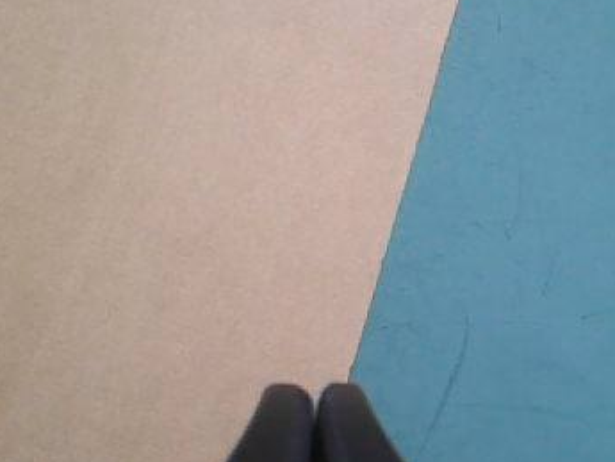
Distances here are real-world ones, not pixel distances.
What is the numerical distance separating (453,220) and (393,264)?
0.090 ft

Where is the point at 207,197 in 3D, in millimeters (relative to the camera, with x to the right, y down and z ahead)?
(-35, -12, 311)

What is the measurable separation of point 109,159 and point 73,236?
0.099 feet

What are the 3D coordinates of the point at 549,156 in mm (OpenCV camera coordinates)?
(88, -27, 321)

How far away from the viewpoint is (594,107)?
32.7cm

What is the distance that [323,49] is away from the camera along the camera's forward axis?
329 mm

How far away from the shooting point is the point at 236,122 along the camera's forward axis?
1.047 feet

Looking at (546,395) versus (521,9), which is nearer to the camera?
(546,395)

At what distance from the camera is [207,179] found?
312mm

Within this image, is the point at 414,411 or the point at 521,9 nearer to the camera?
the point at 414,411

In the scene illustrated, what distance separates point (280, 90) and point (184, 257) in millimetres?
72

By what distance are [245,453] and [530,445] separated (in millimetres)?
215

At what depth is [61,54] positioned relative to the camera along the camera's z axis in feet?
1.062

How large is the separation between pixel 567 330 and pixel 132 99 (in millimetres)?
174

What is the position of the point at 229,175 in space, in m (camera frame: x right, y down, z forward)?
(-0.028, -0.020, 0.313)

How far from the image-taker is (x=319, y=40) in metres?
0.330

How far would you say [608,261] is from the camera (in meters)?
0.311

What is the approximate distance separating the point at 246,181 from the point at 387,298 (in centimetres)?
6.5

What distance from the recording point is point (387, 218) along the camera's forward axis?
311 mm

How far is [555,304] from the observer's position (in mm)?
306
